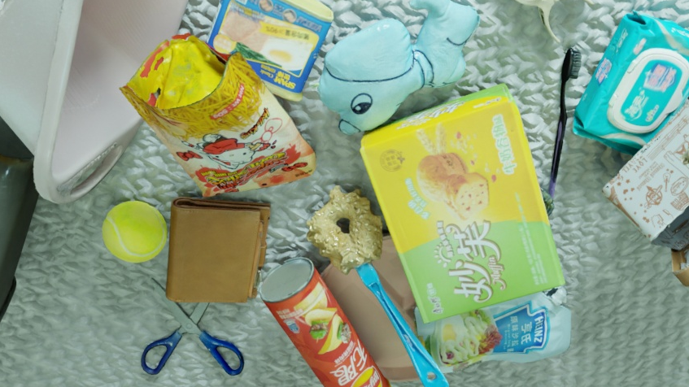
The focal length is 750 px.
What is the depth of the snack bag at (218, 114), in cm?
69.8
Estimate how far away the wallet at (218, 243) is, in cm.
82.9
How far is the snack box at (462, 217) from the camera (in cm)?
77.2
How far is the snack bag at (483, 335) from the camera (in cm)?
89.9
